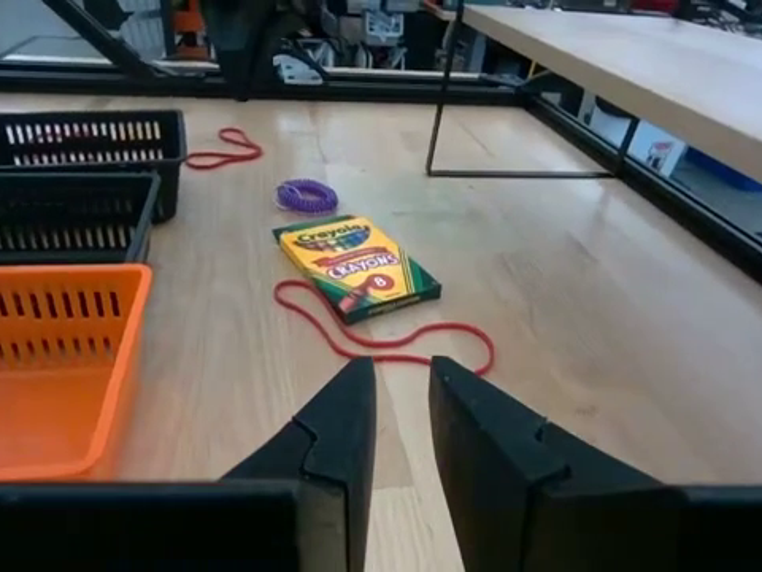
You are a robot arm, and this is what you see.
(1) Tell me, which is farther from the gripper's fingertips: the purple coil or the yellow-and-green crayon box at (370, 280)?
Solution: purple coil
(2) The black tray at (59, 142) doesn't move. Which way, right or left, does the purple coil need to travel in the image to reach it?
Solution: left
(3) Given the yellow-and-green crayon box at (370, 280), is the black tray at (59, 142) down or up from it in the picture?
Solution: up
